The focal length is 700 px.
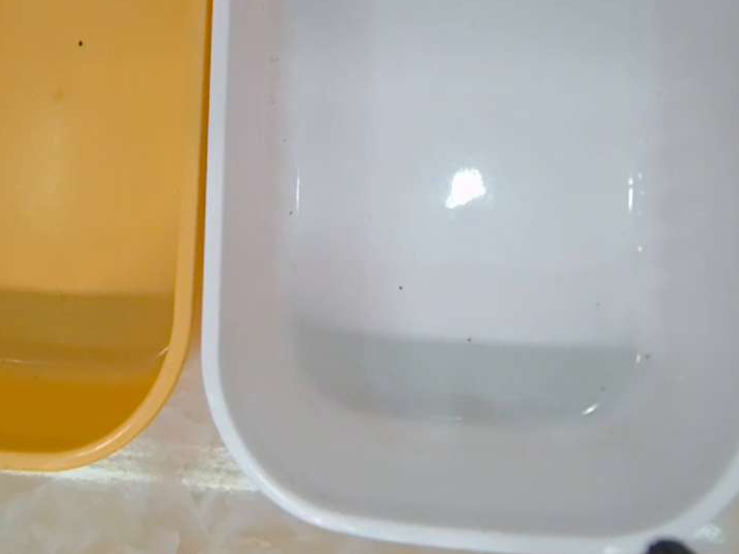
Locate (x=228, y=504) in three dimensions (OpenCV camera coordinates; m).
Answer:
(-0.058, 0.082, 0.283)

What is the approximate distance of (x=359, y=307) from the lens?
0.274 meters

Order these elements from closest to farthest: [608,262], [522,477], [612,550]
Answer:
[612,550] < [522,477] < [608,262]

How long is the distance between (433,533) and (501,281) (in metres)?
0.095

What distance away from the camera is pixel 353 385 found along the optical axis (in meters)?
0.275

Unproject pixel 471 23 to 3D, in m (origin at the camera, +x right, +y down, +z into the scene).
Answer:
(0.039, -0.093, 0.267)

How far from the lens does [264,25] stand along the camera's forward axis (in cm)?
25.3

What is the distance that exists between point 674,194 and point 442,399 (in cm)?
10.8

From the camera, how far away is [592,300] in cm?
26.9

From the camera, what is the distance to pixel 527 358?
272mm

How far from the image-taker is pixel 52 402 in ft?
0.868

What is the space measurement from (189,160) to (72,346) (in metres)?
0.114

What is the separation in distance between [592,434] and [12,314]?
9.11 inches

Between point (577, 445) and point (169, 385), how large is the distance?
0.144 metres

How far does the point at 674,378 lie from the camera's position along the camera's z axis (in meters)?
0.251

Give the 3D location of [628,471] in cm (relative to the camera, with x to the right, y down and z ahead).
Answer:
(8.0, 5.5, 23.5)

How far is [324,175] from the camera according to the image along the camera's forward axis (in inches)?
10.73

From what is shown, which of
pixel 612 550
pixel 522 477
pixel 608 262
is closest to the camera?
pixel 612 550

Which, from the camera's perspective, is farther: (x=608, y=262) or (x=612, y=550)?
(x=608, y=262)

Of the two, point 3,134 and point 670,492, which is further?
point 3,134

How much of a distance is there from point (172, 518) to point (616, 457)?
0.554 feet

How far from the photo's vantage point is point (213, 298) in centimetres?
21.2
